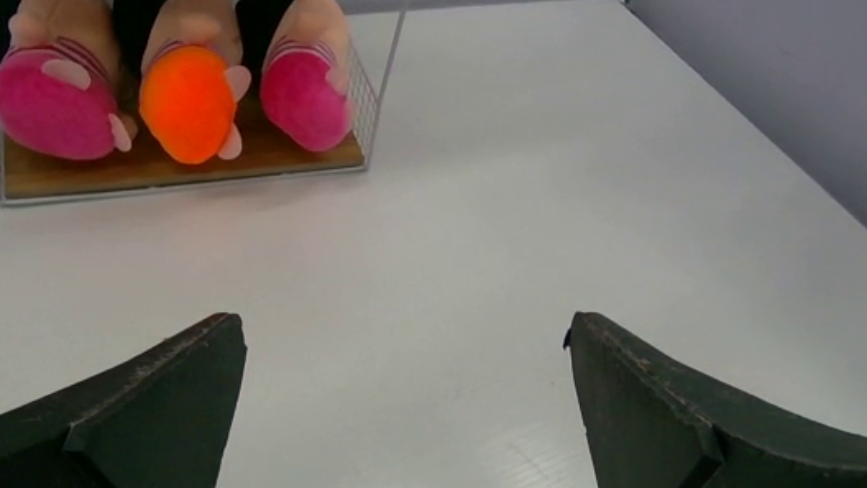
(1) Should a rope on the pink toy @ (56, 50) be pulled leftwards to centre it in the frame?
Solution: no
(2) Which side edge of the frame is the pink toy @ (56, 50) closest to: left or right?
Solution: left
